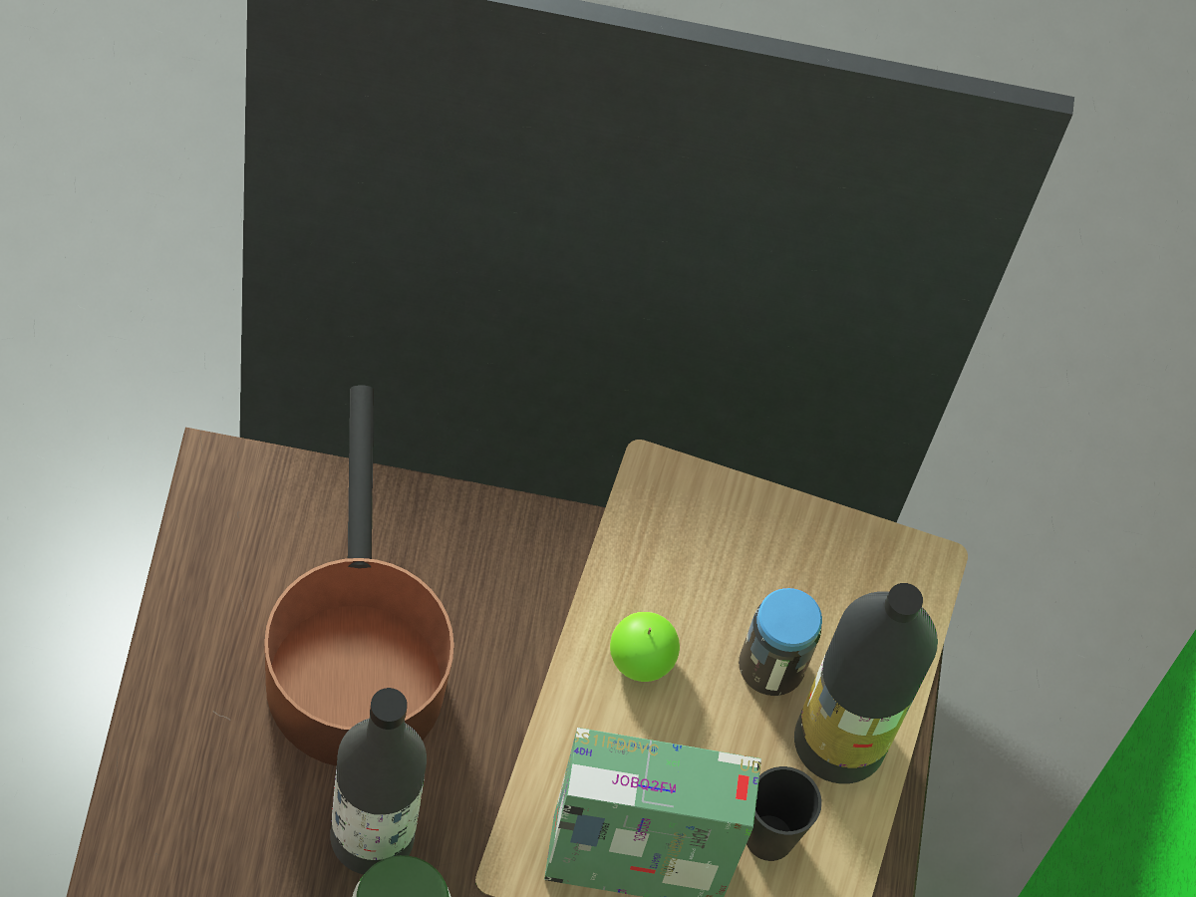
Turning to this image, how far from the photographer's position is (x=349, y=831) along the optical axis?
2.74 m

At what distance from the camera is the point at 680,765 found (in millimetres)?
2669

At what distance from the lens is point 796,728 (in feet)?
9.54

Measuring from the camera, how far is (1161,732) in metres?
3.13

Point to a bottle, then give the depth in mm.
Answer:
(378,785), 2640 mm

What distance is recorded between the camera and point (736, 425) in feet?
11.43

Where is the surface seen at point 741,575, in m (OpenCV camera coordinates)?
(0.137, 0.121, 2.993)

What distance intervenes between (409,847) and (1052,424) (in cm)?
158.2

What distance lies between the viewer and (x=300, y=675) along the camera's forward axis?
9.491ft

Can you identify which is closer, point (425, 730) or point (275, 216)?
point (425, 730)

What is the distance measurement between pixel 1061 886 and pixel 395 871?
3.448ft

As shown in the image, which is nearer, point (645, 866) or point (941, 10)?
point (645, 866)

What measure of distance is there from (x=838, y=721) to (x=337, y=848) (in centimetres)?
46.2

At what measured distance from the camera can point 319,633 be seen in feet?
9.56

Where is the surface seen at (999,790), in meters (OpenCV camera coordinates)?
(0.496, 0.424, 3.875)

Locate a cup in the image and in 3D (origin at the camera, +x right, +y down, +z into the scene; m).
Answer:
(782, 811), at (0.169, 0.332, 2.864)

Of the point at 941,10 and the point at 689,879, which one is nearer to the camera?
the point at 689,879

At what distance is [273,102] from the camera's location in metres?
3.07

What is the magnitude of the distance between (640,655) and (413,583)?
220 millimetres
